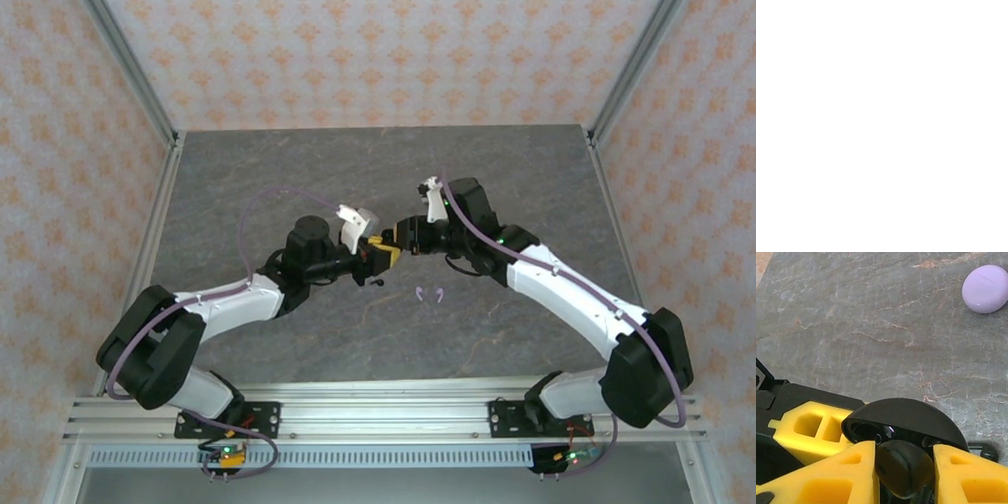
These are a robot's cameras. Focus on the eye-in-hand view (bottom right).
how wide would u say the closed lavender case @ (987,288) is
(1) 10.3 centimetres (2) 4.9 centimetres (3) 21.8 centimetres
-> (2)
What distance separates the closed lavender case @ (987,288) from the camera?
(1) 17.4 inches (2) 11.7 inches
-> (2)
